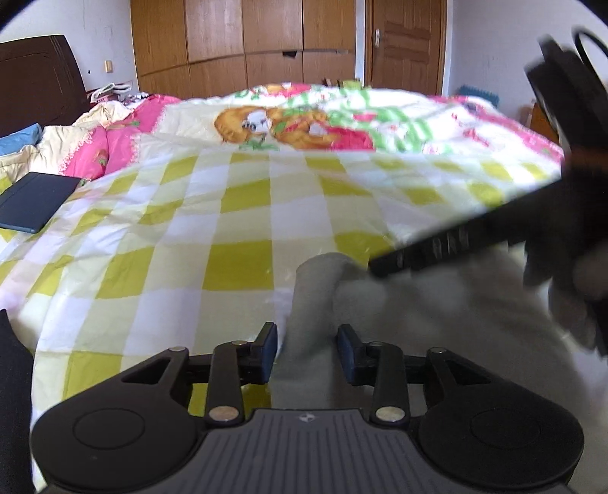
Can you see whether the spot at pixel (330, 205) or the spot at pixel (85, 122) is farther from the camera? The spot at pixel (85, 122)
Quick check: how far is the spot at pixel (330, 205) from the spot at pixel (85, 122)? I need it in mm. A rough figure will do. Say it as you would aloud. One thousand nineteen millimetres
Find which of the spot at pixel (227, 30) and the spot at pixel (295, 207) lies farther from the camera. The spot at pixel (227, 30)
Could you estimate how far the spot at pixel (438, 163) is from the camera? I need it in mm. A rough figure will do. Say it as you would aloud. Four hundred thirty-one millimetres
How far does the camera sit from the spot at pixel (110, 239)? I need it in mm. A rough figure will do. Say it as you would aloud. Two hundred fifty-eight millimetres
the depth at the spot at pixel (511, 105)? I need it in mm. A rough figure will do. Say it as you would aloud. One thousand five hundred seventy-nine millimetres
What distance is there between the spot at pixel (511, 105) and the spot at pixel (295, 207)? I need it in mm. A rough figure will do. Say it as you would aloud. Two thousand four hundred seventy-six millimetres
Could you work out the distance between the spot at pixel (227, 30) and the spot at pixel (110, 239)? I need it in mm. A rough figure will do. Say it as you would aloud. Two thousand twenty-four millimetres
